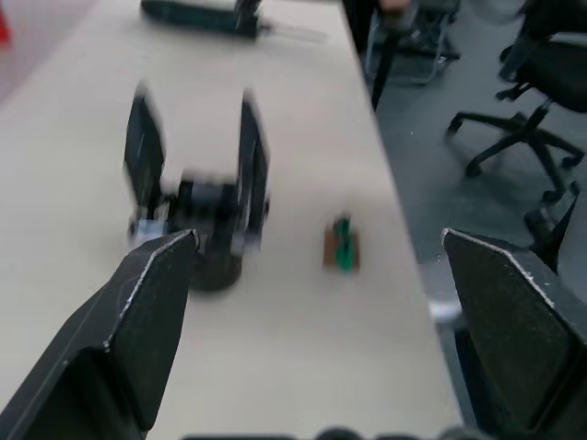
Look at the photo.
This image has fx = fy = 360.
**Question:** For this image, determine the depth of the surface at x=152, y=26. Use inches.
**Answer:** 20.5 in.

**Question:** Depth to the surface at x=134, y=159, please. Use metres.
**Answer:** 0.186 m.

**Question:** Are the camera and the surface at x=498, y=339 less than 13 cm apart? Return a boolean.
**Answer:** True

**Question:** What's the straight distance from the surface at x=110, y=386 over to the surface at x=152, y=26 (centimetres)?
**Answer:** 58.1 cm.

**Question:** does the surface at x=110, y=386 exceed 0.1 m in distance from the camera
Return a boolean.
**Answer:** False

